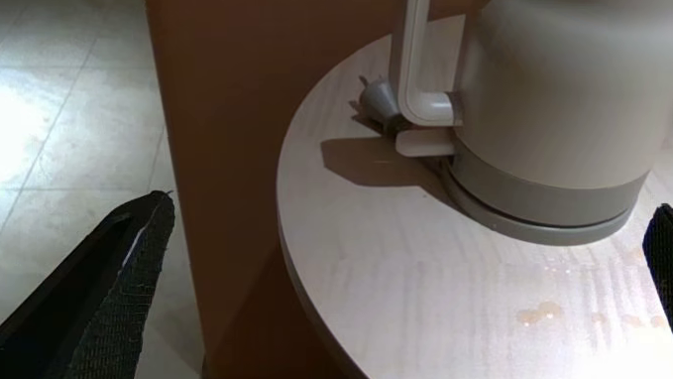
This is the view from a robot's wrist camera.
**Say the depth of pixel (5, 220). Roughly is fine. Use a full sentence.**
Along the camera's viewing axis, pixel (5, 220) is 41in out.

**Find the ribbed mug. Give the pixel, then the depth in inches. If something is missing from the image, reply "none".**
none

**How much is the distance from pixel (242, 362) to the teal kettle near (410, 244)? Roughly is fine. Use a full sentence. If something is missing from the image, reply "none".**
none

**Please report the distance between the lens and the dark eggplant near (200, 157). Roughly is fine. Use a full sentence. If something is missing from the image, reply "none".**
none

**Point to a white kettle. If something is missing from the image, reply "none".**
(574, 53)

